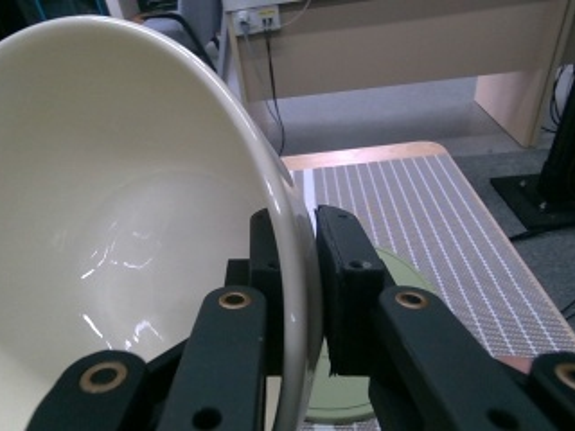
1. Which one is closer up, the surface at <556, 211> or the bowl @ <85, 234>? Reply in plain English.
The bowl @ <85, 234> is closer.
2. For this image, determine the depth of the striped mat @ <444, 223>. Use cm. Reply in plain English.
That's 35.6cm.
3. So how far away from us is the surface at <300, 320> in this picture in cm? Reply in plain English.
7.4cm or so.
